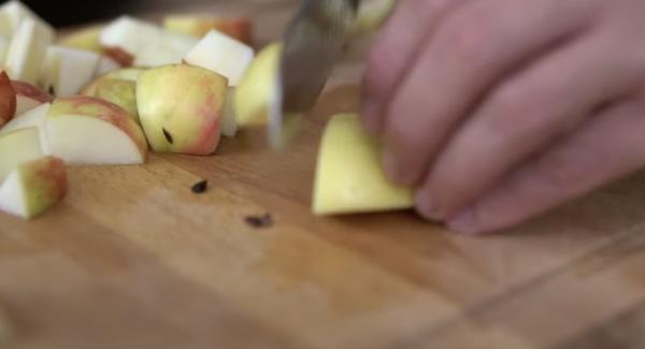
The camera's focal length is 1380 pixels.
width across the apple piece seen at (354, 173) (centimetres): 3
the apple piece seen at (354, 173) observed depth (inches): 16
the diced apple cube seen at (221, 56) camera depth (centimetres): 52
